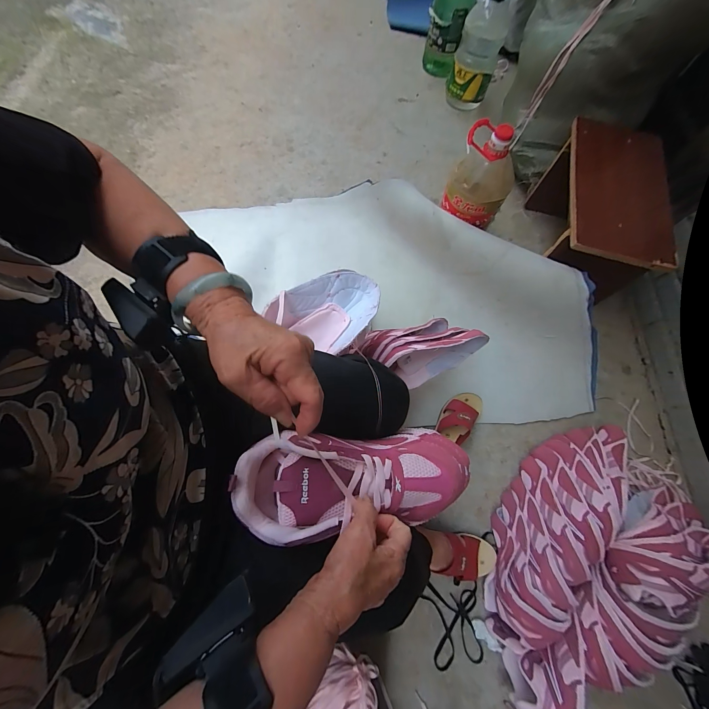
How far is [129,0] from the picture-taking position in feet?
4.261

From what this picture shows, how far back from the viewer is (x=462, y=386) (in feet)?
2.743

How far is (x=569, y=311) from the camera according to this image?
762 millimetres

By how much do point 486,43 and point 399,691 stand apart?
1.892 meters

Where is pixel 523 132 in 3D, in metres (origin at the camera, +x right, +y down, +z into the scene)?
(0.542, -0.715, 0.957)

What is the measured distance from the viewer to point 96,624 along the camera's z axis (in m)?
0.221

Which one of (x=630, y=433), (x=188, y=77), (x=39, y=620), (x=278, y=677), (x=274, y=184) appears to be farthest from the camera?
(x=188, y=77)

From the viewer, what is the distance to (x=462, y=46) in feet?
3.636

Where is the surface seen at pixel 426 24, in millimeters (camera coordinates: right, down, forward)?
(328, -1497, 1351)

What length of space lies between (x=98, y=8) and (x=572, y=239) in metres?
2.151

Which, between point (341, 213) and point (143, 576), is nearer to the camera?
point (143, 576)

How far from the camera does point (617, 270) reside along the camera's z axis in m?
0.754

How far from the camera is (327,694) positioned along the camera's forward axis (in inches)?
17.86

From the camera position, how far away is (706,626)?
0.648 meters

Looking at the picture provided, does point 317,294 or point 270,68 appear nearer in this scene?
point 317,294

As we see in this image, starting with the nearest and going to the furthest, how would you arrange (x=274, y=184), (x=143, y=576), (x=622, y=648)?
1. (x=143, y=576)
2. (x=622, y=648)
3. (x=274, y=184)

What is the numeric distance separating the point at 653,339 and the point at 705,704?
2.623 feet

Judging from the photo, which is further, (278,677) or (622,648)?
(622,648)

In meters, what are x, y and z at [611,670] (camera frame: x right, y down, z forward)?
(0.458, 0.564, 0.531)

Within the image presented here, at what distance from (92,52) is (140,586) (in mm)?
1942

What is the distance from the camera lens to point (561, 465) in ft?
2.244

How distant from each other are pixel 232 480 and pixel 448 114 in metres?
1.501

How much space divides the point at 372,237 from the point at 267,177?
1.538 ft
